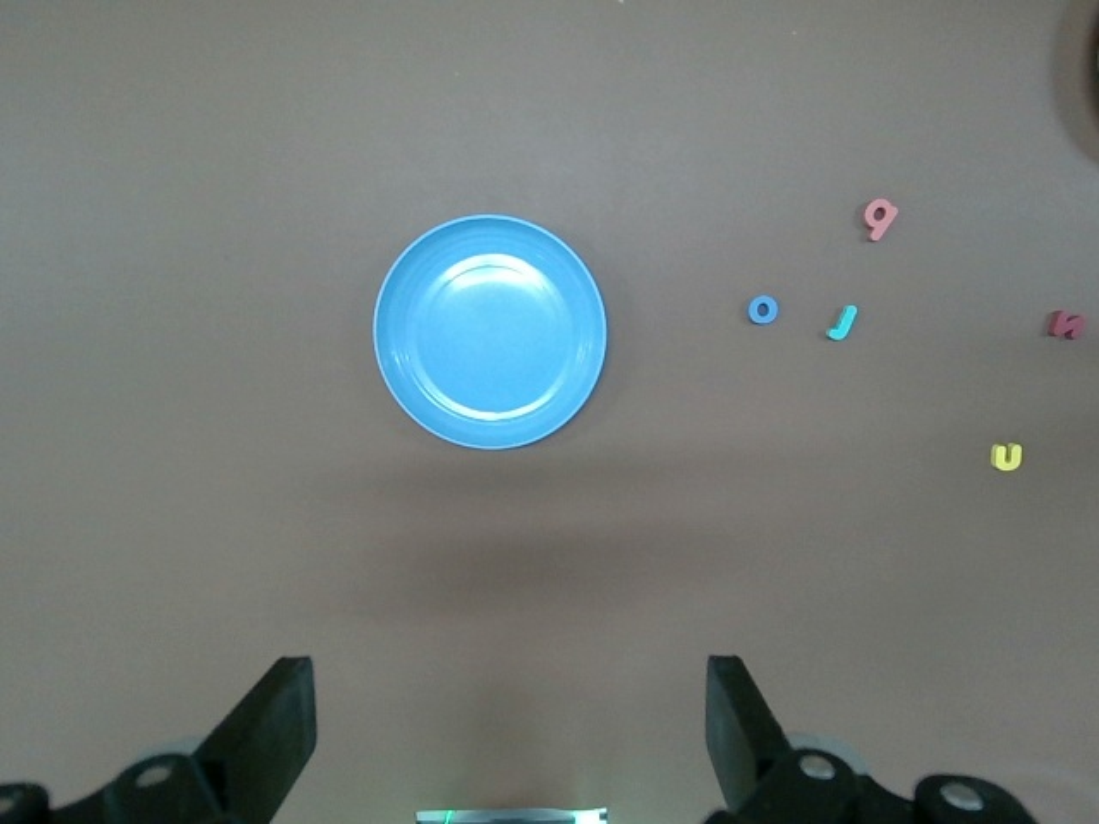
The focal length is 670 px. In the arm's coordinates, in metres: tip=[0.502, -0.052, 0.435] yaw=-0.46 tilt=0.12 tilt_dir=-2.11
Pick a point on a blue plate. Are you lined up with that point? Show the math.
Blue plate: at (490, 318)
Going straight down, the gripper lands at: (547, 389)
Error right in the picture ~ -0.049 m
Error up in the picture ~ 0.062 m
Picture right, in the arm's axes = (cos(yaw), sin(yaw)) = (cos(-0.46), sin(-0.46)) = (0.896, -0.444)
Picture up, in the arm's axes = (-sin(yaw), cos(yaw)) = (0.444, 0.896)
Move = error right * picture right + error up * picture up = -0.049 * (0.896, -0.444) + 0.062 * (0.444, 0.896) = (-0.016, 0.077) m
New position = tip + move = (0.502, -0.052) + (-0.016, 0.077) = (0.486, 0.025) m
Length of the move = sqrt((-0.016)**2 + 0.077**2) = 0.079 m
Lined up (within 0.02 m)? 0.079 >= 0.02, so no
